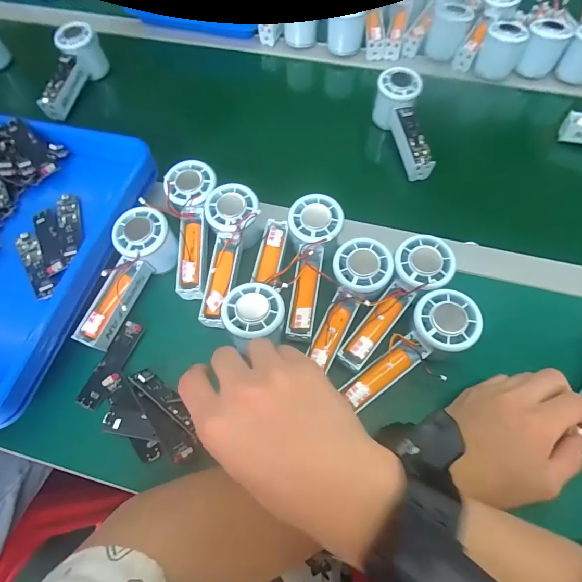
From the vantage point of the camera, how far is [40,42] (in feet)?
2.067

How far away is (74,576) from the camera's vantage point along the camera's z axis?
8.55 inches

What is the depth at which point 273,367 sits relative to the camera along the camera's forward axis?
22.1 cm

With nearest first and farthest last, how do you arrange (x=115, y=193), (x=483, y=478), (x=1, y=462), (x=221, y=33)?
(x=483, y=478), (x=115, y=193), (x=1, y=462), (x=221, y=33)

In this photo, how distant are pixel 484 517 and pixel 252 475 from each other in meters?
0.142

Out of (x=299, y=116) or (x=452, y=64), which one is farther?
(x=299, y=116)

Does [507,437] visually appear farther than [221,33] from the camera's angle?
No

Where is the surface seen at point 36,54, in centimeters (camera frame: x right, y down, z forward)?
(-45.2, -42.0, 64.1)

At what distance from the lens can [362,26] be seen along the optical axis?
1.854ft

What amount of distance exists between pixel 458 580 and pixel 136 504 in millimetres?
237

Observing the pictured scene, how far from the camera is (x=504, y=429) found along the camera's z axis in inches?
10.74

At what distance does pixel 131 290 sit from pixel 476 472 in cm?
34.8

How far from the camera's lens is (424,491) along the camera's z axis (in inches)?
7.55

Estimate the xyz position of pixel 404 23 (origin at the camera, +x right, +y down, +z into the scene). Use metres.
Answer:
(0.183, -0.433, 0.582)

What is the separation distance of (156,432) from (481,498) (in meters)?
0.269

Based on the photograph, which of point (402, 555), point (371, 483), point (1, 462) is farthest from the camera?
point (1, 462)

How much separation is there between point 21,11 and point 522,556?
41.81 inches

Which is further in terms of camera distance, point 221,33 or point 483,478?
point 221,33

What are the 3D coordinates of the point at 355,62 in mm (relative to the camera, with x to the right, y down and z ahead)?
(107, -379, 597)

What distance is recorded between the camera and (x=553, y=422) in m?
0.267

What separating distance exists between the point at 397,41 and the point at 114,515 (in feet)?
2.291

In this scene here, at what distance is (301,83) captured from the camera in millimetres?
653

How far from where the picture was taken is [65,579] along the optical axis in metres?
0.215
